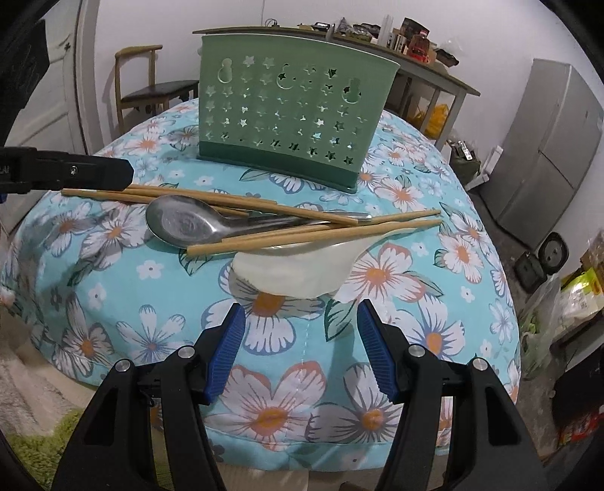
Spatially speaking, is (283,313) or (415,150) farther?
(415,150)

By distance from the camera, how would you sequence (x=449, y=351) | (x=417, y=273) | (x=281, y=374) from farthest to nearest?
(x=417, y=273), (x=449, y=351), (x=281, y=374)

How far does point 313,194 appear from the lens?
8.27 inches

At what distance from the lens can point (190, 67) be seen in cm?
116.1

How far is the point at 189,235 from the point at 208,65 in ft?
0.542

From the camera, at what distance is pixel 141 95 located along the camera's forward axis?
2.493 feet

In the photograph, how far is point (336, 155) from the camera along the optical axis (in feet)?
0.694

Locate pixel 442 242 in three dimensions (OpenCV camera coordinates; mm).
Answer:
(141, -7, 198)

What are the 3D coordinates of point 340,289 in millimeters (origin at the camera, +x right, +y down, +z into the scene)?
(27, 26, 147)

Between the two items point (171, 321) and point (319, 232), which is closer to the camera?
point (171, 321)

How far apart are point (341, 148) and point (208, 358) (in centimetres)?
20.4

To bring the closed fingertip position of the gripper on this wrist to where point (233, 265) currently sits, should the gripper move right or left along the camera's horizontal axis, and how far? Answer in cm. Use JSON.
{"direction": "left", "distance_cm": 3.9}

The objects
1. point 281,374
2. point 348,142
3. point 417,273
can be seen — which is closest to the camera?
point 281,374

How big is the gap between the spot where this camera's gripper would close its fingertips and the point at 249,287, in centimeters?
3.4

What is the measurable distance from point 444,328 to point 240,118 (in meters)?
0.253

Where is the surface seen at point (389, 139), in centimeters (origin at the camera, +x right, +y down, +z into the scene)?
(15.8, -19.3, 35.2)

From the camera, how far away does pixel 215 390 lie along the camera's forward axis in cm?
6.6

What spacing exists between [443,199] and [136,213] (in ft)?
1.127

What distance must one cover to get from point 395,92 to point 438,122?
1.305 ft

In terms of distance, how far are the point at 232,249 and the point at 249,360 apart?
0.229 ft

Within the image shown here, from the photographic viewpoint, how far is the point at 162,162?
21.1cm

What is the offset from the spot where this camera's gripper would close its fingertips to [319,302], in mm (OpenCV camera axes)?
(11, -5, 8)

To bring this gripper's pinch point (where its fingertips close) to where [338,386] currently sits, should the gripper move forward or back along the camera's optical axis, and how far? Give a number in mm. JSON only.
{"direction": "back", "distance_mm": 21}

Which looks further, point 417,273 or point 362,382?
point 417,273

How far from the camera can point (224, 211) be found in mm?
172

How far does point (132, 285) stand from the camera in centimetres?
11.5

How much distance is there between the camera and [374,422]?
0.102 meters
